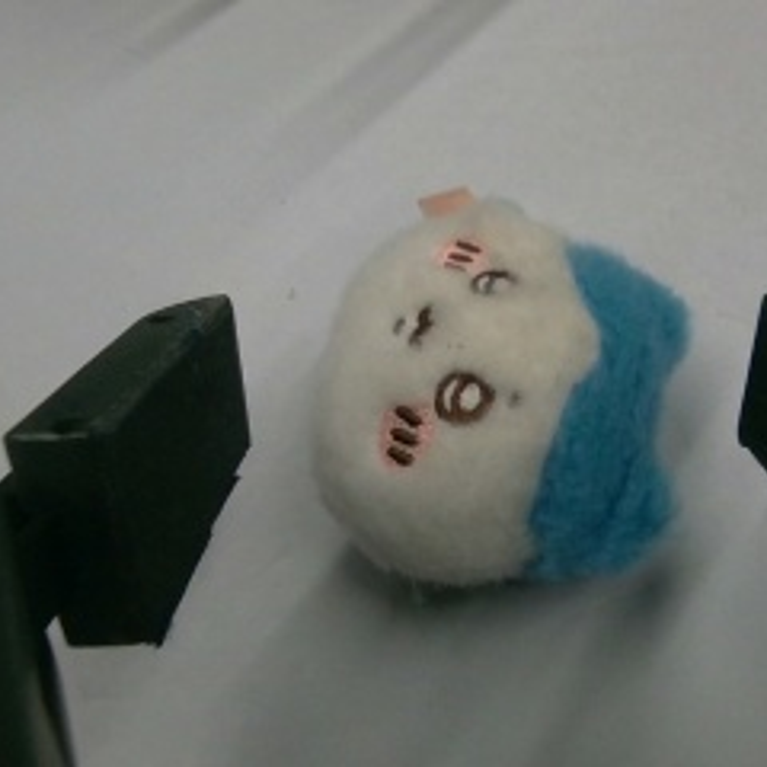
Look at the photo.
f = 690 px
From where this photo was taken, how far away is the plush at <503, 353> in inches? Format: JSON
Answer: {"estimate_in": 3.8}
To grasp the plush at <503, 353>, what opening width is needed in inches? Format: JSON
Answer: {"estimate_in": 2.0}
